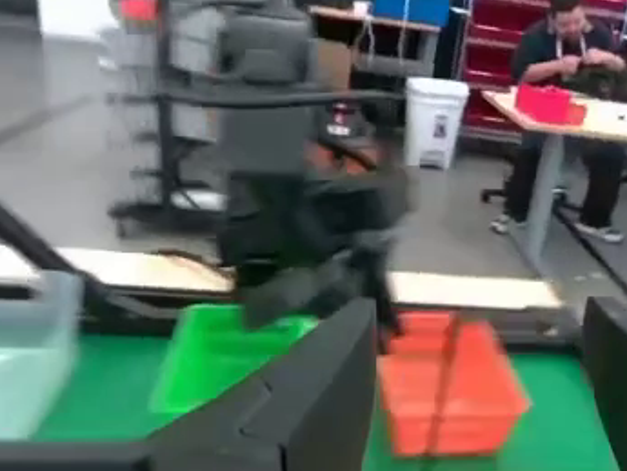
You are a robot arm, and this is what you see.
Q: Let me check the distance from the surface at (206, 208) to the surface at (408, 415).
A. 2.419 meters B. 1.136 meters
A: A.
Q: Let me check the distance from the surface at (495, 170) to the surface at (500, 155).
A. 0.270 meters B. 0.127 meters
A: A.
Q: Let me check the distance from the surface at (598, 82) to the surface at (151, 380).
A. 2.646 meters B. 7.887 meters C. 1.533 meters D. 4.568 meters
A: A.
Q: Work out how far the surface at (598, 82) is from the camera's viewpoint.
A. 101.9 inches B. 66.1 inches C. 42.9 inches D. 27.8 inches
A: A.
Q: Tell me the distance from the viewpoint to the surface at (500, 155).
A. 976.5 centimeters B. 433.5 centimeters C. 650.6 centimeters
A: B.
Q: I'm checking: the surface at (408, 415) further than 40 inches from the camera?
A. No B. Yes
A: A.
